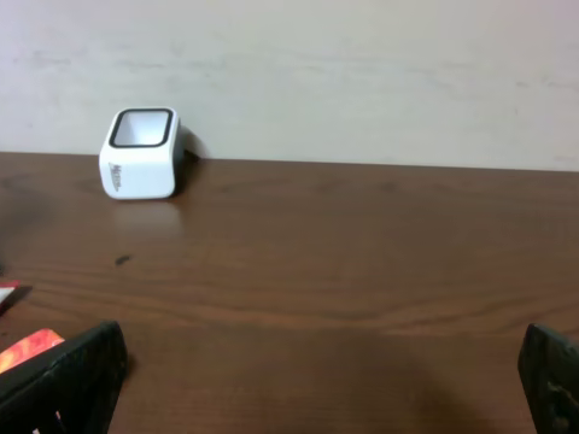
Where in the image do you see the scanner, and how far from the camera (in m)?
[141,154], 0.491 m

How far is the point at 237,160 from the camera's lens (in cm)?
61.8

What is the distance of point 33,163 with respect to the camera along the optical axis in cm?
61.7

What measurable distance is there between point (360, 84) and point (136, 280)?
386mm

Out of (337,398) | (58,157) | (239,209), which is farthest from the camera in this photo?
(58,157)

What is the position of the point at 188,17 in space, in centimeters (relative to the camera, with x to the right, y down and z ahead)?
(-13.4, -26.7, 53.0)

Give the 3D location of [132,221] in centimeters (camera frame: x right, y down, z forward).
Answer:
(-18.2, 0.5, 46.9)

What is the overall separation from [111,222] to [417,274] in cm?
34.6

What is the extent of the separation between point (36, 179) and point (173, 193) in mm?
206

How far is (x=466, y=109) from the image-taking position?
54.8 centimetres

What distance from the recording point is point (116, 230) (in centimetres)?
45.1

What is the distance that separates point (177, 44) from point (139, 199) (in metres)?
0.222

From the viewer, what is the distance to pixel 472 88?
0.533 meters

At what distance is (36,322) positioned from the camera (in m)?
0.335

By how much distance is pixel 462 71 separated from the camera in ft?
1.716

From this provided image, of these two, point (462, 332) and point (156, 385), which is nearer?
point (156, 385)

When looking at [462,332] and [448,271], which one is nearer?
[462,332]

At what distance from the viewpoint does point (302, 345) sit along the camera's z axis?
30.7cm
